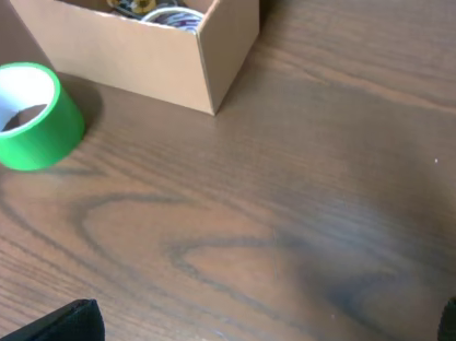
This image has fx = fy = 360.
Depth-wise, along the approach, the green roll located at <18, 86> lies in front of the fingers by 27.7 cm.
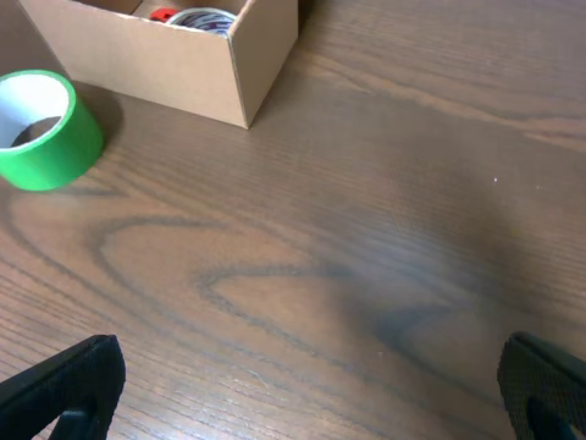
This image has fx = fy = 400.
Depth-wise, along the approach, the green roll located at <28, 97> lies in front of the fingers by 27.8 cm.
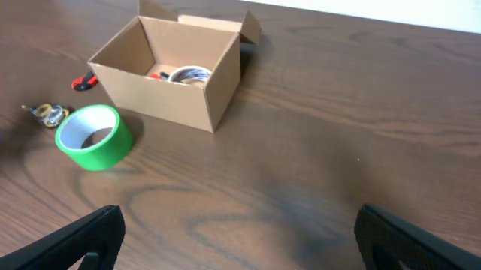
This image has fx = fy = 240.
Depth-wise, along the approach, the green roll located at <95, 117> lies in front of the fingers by 28.3 cm.
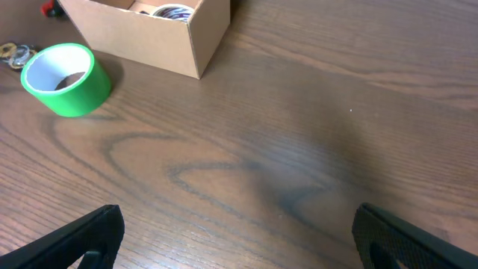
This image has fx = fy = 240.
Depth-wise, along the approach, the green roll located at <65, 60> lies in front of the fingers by 27.8 cm.
